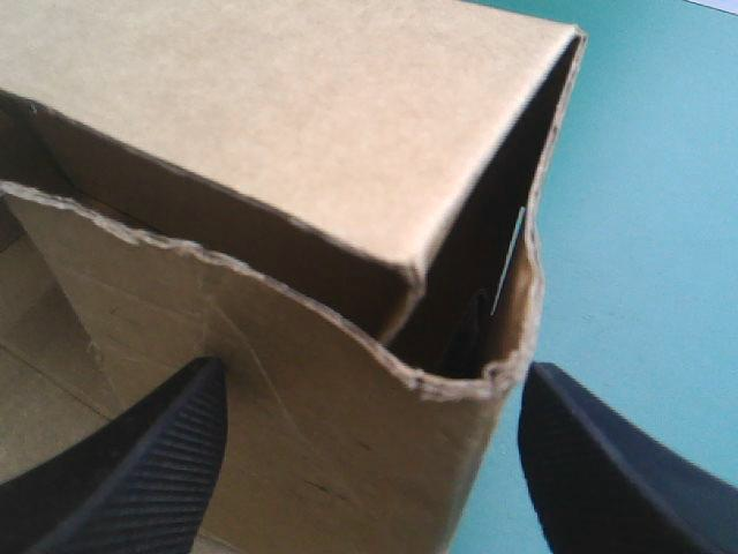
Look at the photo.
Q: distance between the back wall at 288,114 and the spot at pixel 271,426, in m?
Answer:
Just about 0.072 metres.
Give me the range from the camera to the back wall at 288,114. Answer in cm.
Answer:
The depth is 12.8 centimetres.
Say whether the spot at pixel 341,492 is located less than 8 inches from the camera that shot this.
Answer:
Yes.
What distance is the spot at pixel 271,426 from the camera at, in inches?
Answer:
That's 5.3 inches.
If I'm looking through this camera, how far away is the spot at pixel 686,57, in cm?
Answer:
42.6 centimetres.
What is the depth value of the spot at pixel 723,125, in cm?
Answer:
Roughly 37.9 centimetres from the viewpoint.
